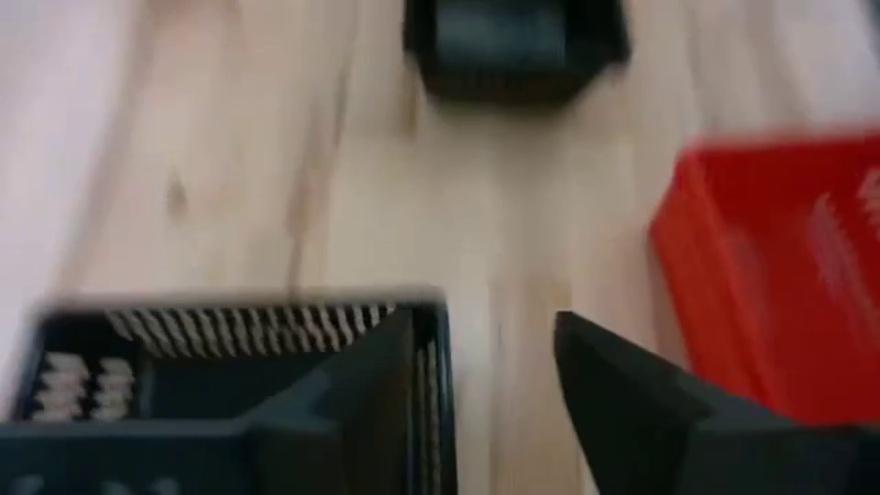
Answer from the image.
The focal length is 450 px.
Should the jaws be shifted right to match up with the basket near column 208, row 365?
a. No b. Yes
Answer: a
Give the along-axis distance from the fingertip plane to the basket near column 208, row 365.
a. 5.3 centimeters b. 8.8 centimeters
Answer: b
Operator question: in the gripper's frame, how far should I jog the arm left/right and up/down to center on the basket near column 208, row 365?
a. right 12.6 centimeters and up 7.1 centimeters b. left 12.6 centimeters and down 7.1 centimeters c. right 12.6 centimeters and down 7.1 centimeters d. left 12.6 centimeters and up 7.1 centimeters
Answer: b
